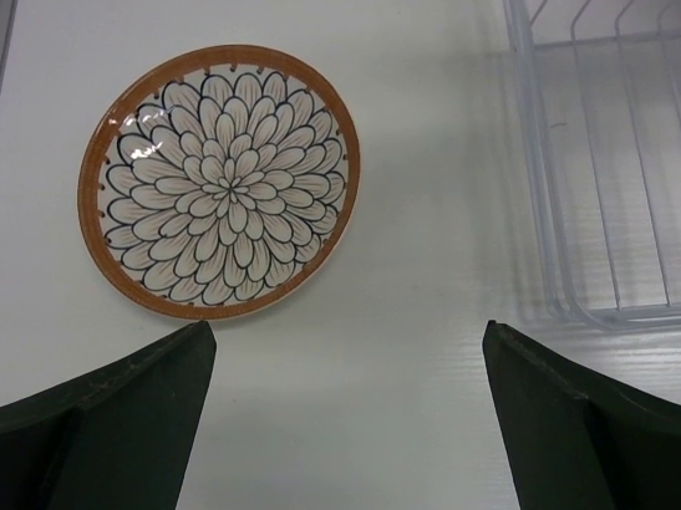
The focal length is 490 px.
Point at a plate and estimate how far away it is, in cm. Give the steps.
Pixel: (218, 183)
Edge pixels: (80, 181), (357, 181)
Apparent size = 357 − 80 = 277 px
Real size ≈ 19.7 cm
Depth = focal length × real size ÷ apparent size = 490 × 19.7 ÷ 277 = 34.8 cm
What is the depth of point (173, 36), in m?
0.409
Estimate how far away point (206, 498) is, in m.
0.321
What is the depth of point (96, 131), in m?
0.348
